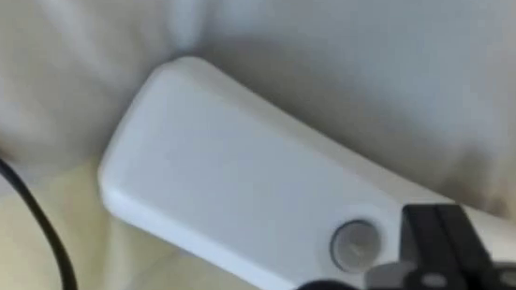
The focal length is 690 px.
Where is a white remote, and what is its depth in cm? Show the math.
Location: (243, 166)
Edges: (223, 267), (305, 124)
Size in the image = √((305 − 223)² + (267 − 124)²) = 165 px
Real size ≈ 4.4 cm
Distance from the camera = focal length × real size ÷ size in the image = 690 × 4.4 ÷ 165 = 18.4 cm
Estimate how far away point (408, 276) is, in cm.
13.0
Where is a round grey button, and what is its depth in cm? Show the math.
Location: (357, 246)
Edges: (343, 269), (367, 220)
Size in the image = √((367 − 343)² + (269 − 220)²) = 55 px
Real size ≈ 1.5 cm
Distance from the camera = focal length × real size ÷ size in the image = 690 × 1.5 ÷ 55 = 18.8 cm
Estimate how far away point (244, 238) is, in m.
0.179
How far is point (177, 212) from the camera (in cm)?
17.6
